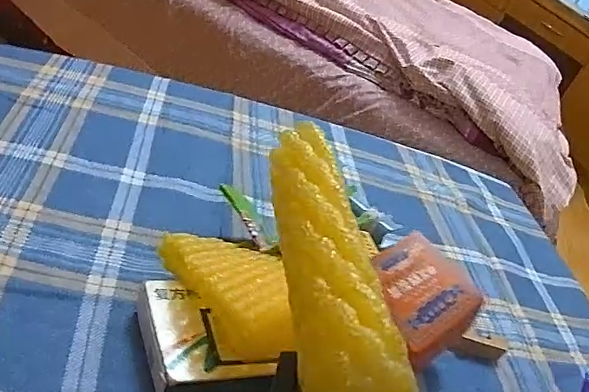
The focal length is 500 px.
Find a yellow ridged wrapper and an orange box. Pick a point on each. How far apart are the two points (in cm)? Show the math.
Yellow ridged wrapper: at (352, 353), depth ~ 9.7 cm
Orange box: at (433, 298), depth ~ 21.1 cm
Difference across the image ~ 3.8 cm
Depth difference = 21.1 - 9.7 = 11.4 cm
Total distance = sqrt(difference across the image**2 + depth difference**2) = sqrt(3.8**2 + 11.4**2) = 12.0 cm
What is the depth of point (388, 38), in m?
0.90
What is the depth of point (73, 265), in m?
0.20
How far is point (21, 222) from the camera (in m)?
0.20
